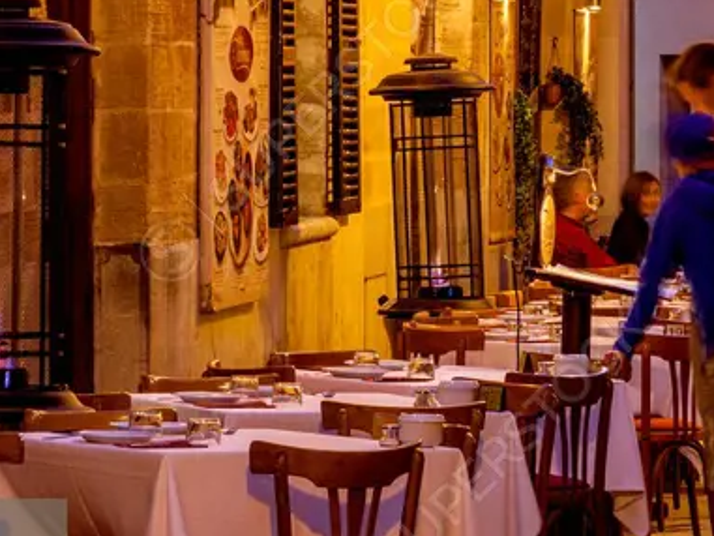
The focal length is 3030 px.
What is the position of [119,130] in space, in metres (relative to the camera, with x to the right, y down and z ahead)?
(-1.00, -0.58, 12.73)

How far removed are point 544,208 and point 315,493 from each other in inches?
567

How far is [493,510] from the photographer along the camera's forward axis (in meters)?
9.30

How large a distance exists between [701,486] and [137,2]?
404cm

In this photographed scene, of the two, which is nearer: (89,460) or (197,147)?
(89,460)

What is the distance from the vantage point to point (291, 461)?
7.99 meters

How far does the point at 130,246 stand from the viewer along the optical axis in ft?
41.6

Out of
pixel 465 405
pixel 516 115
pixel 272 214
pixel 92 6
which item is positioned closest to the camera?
pixel 465 405

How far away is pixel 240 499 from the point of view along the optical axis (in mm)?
8305

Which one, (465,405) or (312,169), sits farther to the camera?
(312,169)

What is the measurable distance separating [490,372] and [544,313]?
103 inches

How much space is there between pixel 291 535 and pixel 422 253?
9.08 m

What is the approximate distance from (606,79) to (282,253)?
12.8m

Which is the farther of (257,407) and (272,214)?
(272,214)

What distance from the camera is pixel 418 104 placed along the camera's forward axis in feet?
53.3

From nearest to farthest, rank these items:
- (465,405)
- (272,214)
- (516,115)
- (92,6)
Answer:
(465,405), (92,6), (272,214), (516,115)

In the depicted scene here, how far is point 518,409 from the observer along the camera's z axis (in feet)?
32.0

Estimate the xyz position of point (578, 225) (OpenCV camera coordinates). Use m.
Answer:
(1.29, -0.25, 17.68)

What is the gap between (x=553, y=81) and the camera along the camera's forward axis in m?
24.9

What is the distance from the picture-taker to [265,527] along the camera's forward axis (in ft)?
27.2

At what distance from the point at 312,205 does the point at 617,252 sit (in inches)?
128

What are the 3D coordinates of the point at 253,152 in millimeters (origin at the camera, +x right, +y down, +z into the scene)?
(-490, -549, 14458)

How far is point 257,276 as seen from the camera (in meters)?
14.5
